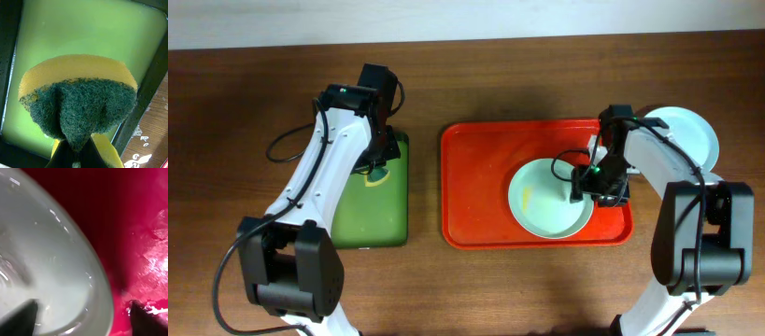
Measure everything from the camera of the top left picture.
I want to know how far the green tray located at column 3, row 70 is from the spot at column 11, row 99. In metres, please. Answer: 0.052 metres
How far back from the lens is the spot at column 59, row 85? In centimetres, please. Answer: 6.3 centimetres
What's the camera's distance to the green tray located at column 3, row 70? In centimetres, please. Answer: 20.0 centimetres
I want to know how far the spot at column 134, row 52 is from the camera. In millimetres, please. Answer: 192 millimetres
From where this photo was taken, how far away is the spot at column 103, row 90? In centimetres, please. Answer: 6.6 centimetres
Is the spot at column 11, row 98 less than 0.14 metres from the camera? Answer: Nope
